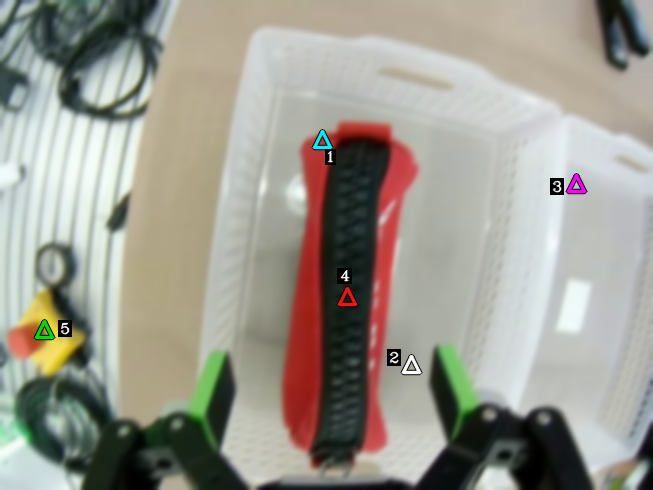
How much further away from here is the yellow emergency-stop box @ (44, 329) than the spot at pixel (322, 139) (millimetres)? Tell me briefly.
146 millimetres behind.
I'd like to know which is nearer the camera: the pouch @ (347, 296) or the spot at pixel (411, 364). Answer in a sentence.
The pouch @ (347, 296) is nearer.
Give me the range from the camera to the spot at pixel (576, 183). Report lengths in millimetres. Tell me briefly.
292 millimetres.
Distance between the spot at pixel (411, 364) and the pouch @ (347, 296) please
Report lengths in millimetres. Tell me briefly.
~149 millimetres
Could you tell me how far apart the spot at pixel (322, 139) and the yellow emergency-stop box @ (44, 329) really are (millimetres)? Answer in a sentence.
It's about 394 millimetres.
